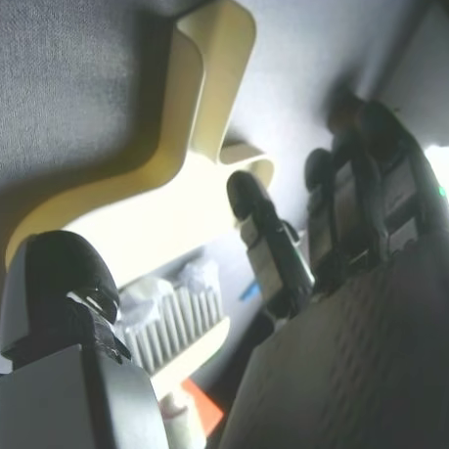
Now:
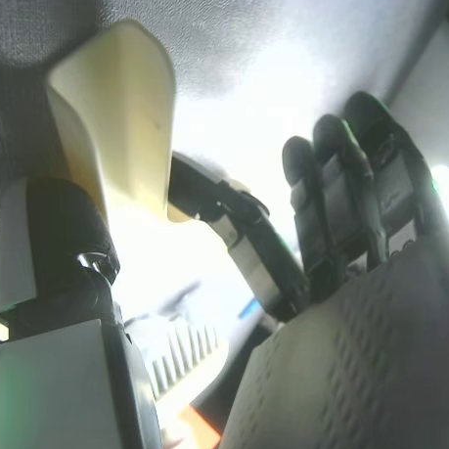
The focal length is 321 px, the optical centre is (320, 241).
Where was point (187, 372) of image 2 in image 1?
[190, 342]
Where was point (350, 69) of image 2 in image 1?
[344, 46]
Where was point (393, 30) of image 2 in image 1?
[385, 10]
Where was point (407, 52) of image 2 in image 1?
[400, 33]
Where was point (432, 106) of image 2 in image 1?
[426, 87]
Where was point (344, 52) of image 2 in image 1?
[337, 28]
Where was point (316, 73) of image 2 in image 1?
[310, 47]
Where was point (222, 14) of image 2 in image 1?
out of view
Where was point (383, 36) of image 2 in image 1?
[375, 15]
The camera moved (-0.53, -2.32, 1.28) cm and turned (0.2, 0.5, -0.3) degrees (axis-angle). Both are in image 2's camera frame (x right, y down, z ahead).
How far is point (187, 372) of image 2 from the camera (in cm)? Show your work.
Match in image 1: (190, 342)
Lens distortion: small
With the camera's turn undone = (190, 342) rotated by (-0.2, -0.5, 0.3) degrees = (186, 343)
Disparity in y = 343 - 372 = -29 px
Pixels from centre = 343 - 241 = 102 px
Depth = (focal length * move down - pixels from centre * move ahead) / disparity = (321 * (-2.32) - 102 * 1.28) / (-29) = (-744.72 - 130.56) / (-29) = -875.28 / (-29) = 30.2 cm
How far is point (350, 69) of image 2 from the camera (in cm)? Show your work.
Match in image 1: (344, 46)
Lens distortion: small
With the camera's turn undone = (344, 46) rotated by (-0.2, -0.5, 0.3) degrees = (342, 48)
Disparity in y = 48 - 69 = -21 px
Pixels from centre = 48 - 241 = -193 px
Depth = (focal length * move down - pixels from centre * move ahead) / disparity = (321 * (-2.32) - (-193) * 1.28) / (-21) = (-744.72 - (-247.04)) / (-21) = -497.68 / (-21) = 23.7 cm
